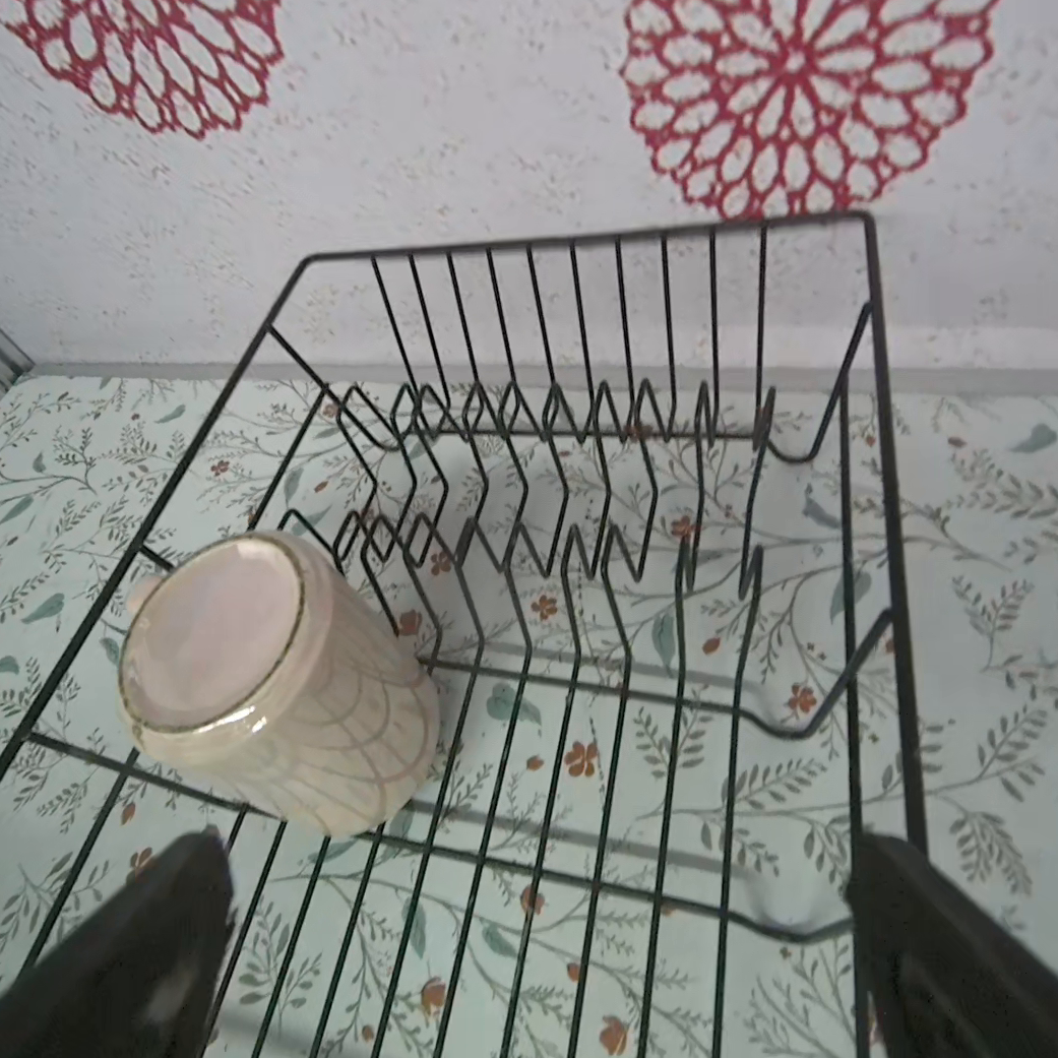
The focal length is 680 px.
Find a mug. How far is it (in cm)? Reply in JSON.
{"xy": [275, 687], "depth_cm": 22.5}
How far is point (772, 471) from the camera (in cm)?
39.9
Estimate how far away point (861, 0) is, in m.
0.308
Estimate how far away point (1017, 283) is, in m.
0.392
